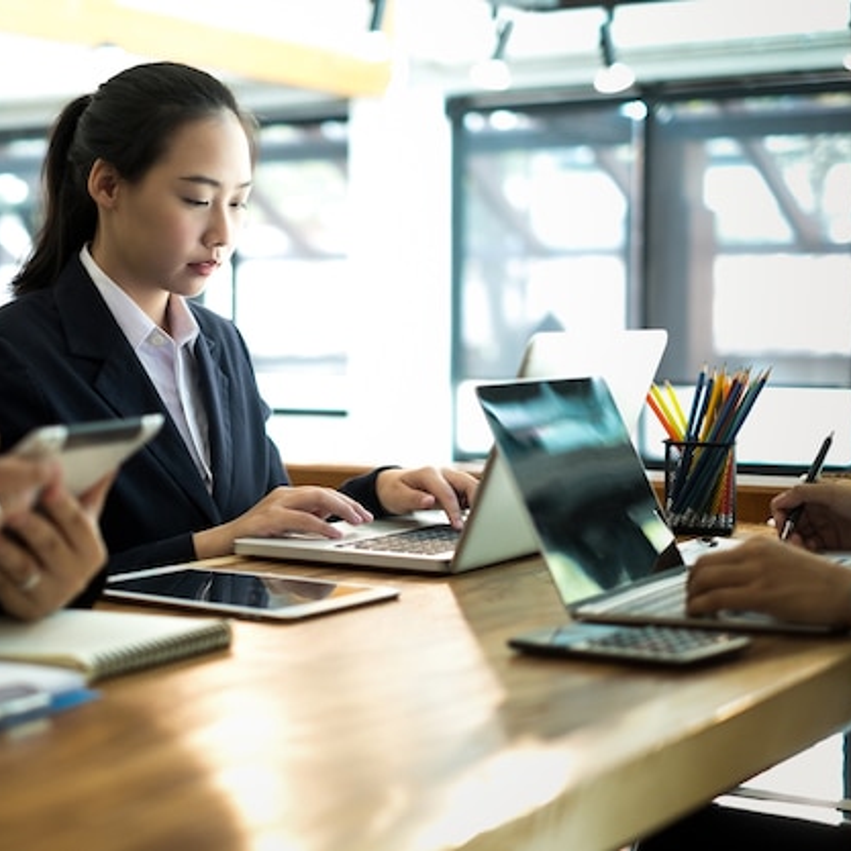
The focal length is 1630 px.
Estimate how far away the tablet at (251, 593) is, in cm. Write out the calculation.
Edges: (112, 578), (381, 602)
Real size ~ 28.8 cm
Size in the image = sqrt((381 - 112)**2 + (602 - 578)**2) = 270 px
Depth = focal length * real size / size in the image = 1630 * 28.8 / 270 = 173.9 cm
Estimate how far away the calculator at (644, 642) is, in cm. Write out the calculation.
Edges: (526, 635), (737, 653)
Real size ~ 19.1 cm
Size in the image = sqrt((737 - 526)**2 + (653 - 635)**2) = 212 px
Depth = focal length * real size / size in the image = 1630 * 19.1 / 212 = 146.9 cm
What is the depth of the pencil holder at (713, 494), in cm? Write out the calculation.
Edges: (699, 442), (699, 536)
Real size ~ 13.8 cm
Size in the image = 536 - 442 = 94 px
Depth = focal length * real size / size in the image = 1630 * 13.8 / 94 = 239.3 cm
